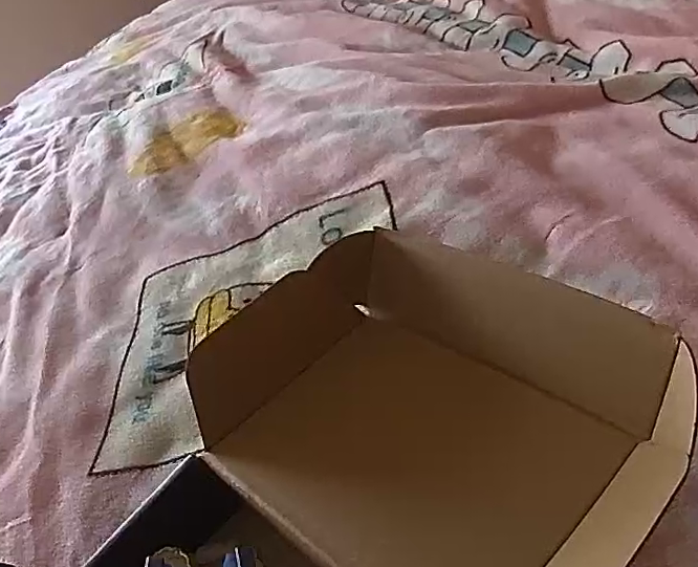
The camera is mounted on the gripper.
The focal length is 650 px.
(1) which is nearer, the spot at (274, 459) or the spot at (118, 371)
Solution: spot at (274, 459)
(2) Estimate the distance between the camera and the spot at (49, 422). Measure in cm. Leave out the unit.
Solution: 35.2
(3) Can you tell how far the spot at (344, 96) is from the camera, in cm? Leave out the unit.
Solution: 51.9
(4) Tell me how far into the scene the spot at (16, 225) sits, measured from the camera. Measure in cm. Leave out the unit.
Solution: 66.0
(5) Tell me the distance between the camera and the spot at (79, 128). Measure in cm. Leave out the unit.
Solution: 83.5
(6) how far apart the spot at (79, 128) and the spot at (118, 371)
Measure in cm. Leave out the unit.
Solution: 58.7
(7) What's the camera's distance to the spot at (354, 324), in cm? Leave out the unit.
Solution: 28.6
